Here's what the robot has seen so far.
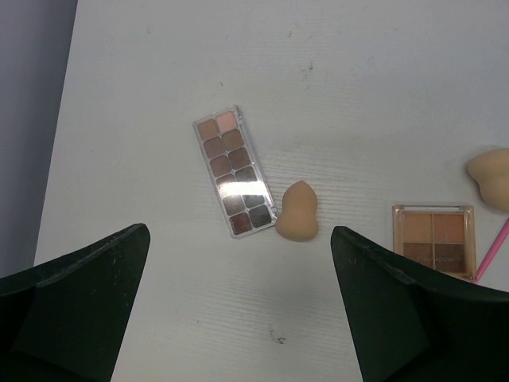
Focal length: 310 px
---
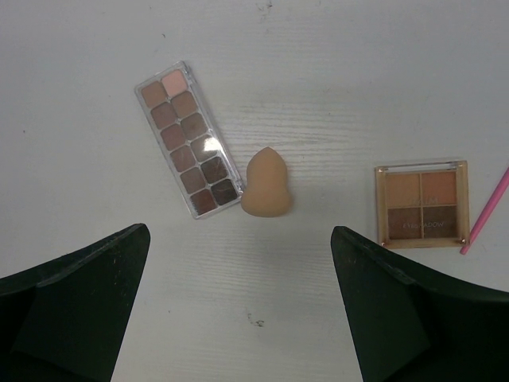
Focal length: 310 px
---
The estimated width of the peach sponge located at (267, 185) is 34 millimetres.
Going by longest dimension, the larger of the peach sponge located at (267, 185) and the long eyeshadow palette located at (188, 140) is the long eyeshadow palette.
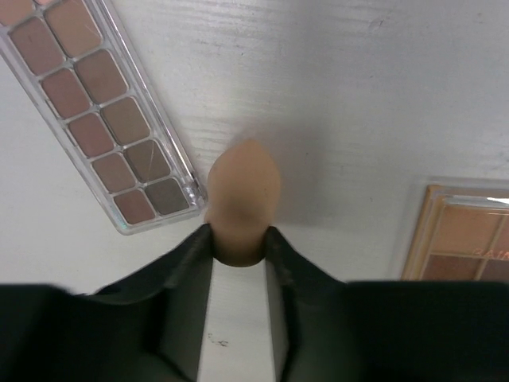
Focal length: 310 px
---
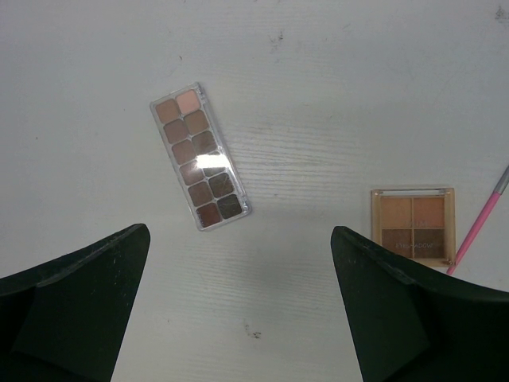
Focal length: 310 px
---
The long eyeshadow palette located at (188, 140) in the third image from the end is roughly 54 millimetres across.
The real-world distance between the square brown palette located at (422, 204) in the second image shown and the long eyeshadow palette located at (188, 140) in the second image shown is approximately 200 millimetres.
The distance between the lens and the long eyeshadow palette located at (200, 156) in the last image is 286 millimetres.
